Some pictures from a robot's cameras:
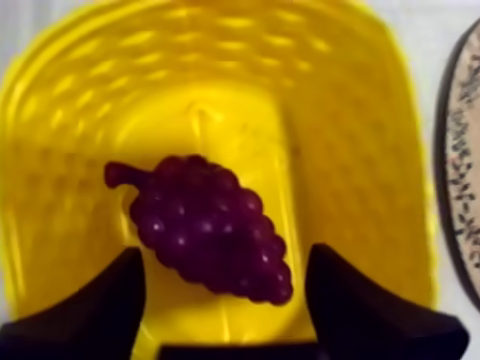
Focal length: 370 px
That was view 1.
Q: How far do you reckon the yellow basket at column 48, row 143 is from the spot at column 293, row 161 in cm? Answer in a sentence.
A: They're about 15.9 cm apart.
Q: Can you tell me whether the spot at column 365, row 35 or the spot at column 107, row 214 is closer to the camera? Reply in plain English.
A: The spot at column 365, row 35, by the look of it.
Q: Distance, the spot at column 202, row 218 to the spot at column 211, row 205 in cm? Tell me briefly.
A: Around 0.9 cm, point to point.
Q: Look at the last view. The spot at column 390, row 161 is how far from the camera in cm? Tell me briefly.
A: Estimated at 17.2 cm.
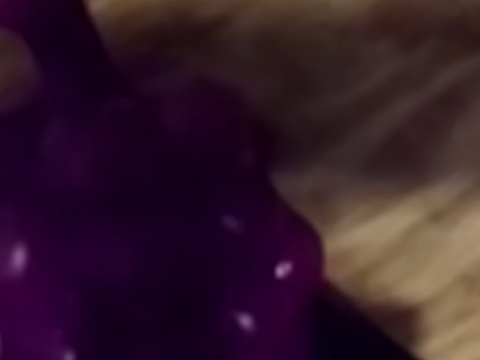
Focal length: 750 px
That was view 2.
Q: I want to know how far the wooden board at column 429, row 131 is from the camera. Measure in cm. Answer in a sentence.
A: I'd say 15.0 cm.
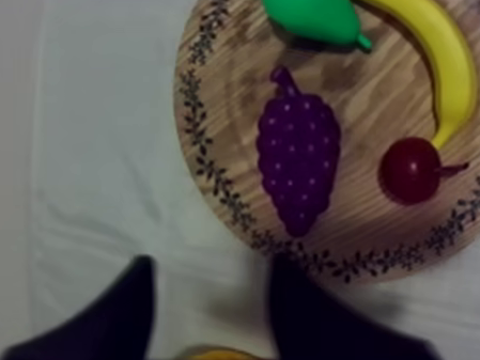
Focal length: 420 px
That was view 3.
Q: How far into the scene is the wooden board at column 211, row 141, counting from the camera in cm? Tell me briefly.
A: Looks like 38.5 cm.
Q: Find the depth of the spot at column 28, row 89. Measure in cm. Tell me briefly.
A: 47.2 cm, roughly.
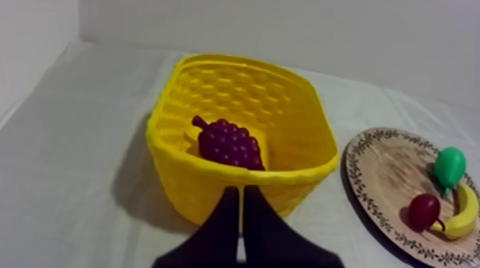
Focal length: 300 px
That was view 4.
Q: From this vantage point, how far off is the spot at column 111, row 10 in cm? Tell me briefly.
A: Looks like 60.6 cm.
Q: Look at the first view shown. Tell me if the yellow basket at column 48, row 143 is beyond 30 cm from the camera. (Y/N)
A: N
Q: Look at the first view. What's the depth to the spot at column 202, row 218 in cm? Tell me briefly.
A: Roughly 19.6 cm from the viewpoint.
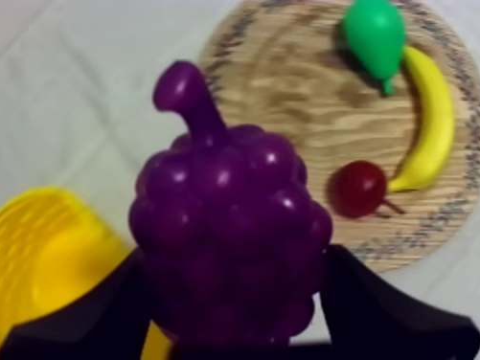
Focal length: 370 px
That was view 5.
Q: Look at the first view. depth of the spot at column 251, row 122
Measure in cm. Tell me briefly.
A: Roughly 25.5 cm from the viewpoint.
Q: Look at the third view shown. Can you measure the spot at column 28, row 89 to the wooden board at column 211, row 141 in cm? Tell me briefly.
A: Best guess: 27.0 cm.
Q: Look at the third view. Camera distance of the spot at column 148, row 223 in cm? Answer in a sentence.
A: I'd say 43.1 cm.
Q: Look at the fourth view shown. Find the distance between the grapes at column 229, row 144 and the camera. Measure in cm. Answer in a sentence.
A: That's 36.9 cm.
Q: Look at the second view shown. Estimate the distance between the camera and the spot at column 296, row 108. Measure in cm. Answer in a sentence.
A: Its depth is about 15.1 cm.
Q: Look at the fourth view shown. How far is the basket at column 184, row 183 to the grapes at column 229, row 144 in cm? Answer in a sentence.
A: That's roughly 11.7 cm.
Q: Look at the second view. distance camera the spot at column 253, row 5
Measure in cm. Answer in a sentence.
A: It's 14.6 cm away.
